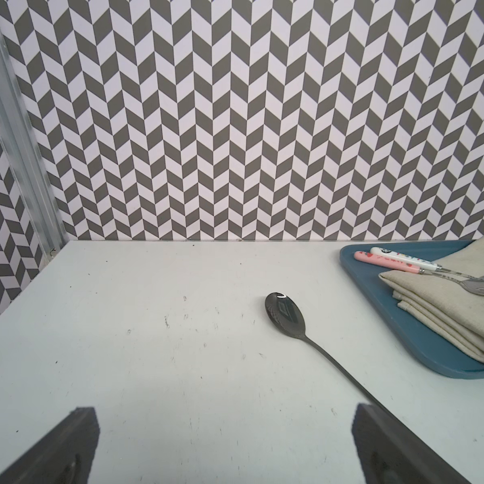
Where should a highlight box go to cover the blue tray near 424,343, right or left? right
If the black spoon near 284,313 were moved to the opposite side of the gripper, would it then be to the left of the gripper from the camera's view? yes
